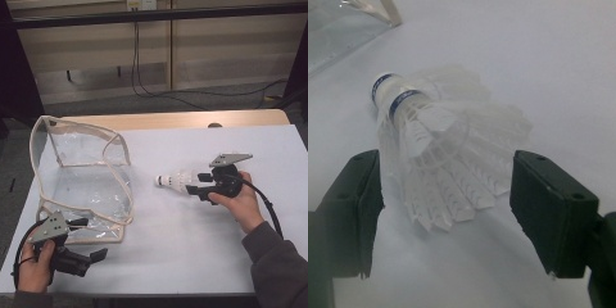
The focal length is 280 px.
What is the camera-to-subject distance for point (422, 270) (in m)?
0.123

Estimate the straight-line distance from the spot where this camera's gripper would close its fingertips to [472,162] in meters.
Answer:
0.045

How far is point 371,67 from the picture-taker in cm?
21.6

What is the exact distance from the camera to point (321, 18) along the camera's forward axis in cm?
27.2

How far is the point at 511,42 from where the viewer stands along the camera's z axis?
0.225 m

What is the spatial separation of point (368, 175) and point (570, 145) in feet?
0.392

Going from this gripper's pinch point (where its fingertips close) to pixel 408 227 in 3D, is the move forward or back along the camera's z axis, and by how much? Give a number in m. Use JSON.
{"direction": "forward", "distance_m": 0.023}

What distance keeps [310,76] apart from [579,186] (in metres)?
0.218

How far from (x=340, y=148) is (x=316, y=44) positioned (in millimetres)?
137

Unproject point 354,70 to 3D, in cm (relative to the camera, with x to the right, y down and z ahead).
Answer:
(-8.7, -6.8, 21.5)

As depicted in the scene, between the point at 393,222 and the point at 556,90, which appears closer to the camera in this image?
the point at 393,222

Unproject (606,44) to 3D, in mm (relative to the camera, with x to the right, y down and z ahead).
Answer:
(103, -79, 216)

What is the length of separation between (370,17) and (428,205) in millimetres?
214

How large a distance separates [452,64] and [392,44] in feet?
0.209

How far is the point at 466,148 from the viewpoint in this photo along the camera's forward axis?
0.154m

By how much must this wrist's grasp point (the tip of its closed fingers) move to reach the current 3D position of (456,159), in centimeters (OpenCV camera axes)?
(0.4, -0.3, 4.1)

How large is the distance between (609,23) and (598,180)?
0.485 feet

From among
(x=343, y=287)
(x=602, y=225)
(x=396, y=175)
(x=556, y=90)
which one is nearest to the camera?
(x=602, y=225)

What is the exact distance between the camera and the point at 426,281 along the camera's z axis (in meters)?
0.120

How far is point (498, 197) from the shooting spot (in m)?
0.144

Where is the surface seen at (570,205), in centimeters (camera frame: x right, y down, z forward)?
(2.6, 1.3, 7.2)

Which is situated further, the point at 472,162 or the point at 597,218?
the point at 472,162

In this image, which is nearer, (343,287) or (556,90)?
(343,287)

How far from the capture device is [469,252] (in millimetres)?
128

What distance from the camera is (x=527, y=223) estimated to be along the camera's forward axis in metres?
0.090

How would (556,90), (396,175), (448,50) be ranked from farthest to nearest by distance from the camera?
(448,50) → (556,90) → (396,175)

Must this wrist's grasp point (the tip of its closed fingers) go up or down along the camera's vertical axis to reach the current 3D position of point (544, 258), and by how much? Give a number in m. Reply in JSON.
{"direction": "down", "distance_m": 0.023}
